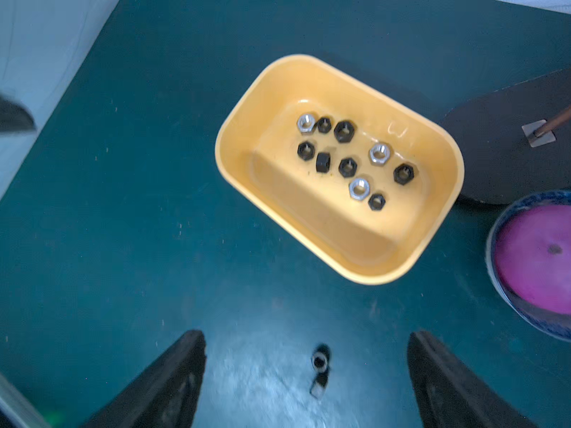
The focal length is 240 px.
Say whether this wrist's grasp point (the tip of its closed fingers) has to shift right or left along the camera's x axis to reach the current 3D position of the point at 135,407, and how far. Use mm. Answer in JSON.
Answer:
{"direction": "left", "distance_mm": 45}

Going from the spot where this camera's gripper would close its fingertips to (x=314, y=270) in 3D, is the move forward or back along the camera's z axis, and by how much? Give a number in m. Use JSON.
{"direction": "forward", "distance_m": 0.197}

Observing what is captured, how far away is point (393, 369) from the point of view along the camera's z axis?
0.25 m

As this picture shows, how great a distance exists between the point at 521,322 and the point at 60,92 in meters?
0.74

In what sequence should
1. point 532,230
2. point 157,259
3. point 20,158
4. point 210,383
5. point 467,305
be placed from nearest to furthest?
point 532,230
point 467,305
point 210,383
point 157,259
point 20,158

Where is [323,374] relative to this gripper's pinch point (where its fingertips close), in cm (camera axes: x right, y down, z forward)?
(3.7, 11.6, 16.9)

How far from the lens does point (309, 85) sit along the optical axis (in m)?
0.30

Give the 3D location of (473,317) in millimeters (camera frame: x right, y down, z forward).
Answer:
(199, 102, 243)

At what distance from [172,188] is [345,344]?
0.30m

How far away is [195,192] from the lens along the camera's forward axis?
1.157ft

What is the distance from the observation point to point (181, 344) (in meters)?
0.09

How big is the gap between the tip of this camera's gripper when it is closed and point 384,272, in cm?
15.0

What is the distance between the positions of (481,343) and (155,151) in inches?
18.89

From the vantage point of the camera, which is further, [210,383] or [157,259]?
[157,259]

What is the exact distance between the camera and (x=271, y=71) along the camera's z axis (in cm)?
28.1

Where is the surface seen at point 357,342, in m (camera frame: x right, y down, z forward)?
(0.081, 0.133, 0.265)

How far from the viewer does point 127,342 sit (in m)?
0.33

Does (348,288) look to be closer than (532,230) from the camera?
No

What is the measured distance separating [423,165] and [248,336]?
0.912 ft

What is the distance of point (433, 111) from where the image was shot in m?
0.30

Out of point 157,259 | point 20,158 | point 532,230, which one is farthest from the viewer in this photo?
point 20,158

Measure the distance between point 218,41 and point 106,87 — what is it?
0.697 ft

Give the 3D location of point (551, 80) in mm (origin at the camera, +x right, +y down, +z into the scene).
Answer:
(310, -145, 257)

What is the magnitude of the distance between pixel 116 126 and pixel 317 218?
36.7 centimetres

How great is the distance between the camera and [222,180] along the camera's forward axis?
0.35 meters

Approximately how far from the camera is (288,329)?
28.5 centimetres

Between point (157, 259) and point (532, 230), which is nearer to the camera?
point (532, 230)
